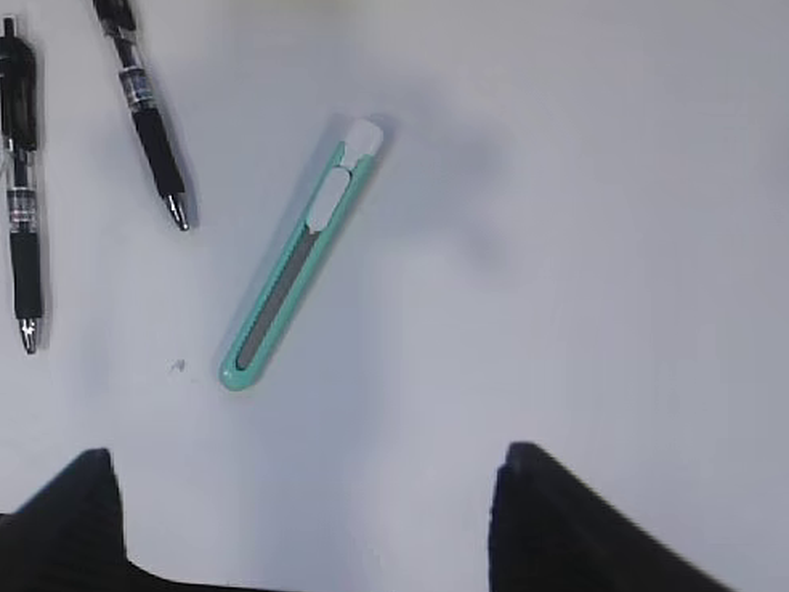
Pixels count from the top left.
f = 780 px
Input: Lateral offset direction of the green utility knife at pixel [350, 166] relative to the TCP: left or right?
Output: Right
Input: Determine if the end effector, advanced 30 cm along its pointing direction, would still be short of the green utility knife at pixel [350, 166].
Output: No
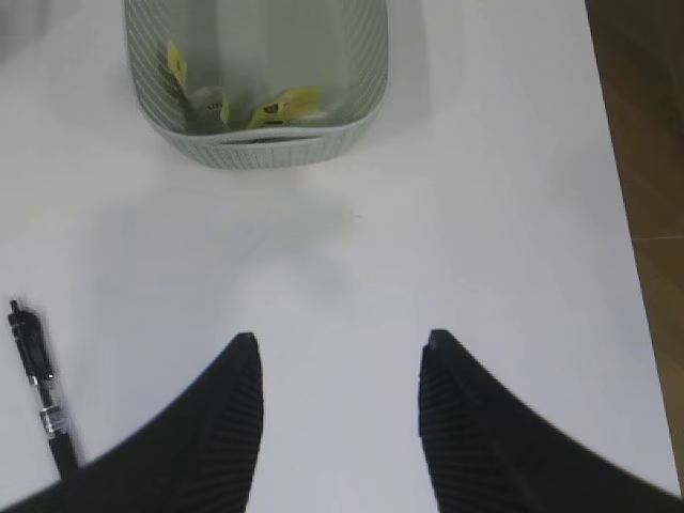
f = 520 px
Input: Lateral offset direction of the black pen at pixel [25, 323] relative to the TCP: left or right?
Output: Left
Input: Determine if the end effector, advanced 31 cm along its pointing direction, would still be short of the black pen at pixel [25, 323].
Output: No
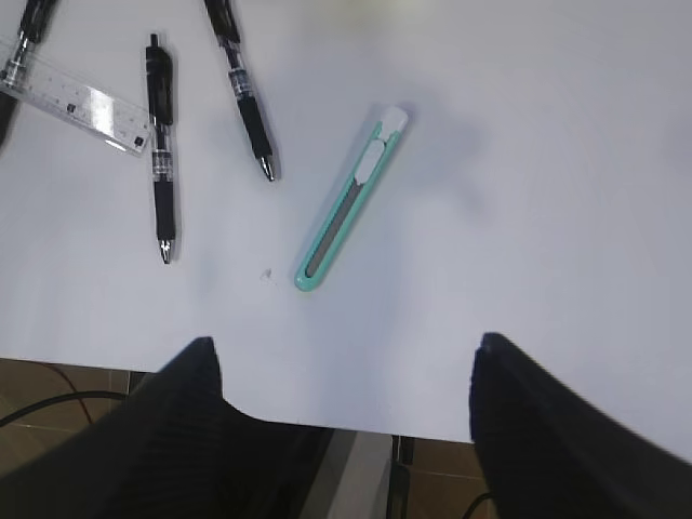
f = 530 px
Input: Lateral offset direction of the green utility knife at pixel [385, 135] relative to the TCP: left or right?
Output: Right
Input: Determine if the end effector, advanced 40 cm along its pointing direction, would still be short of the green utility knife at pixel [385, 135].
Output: No
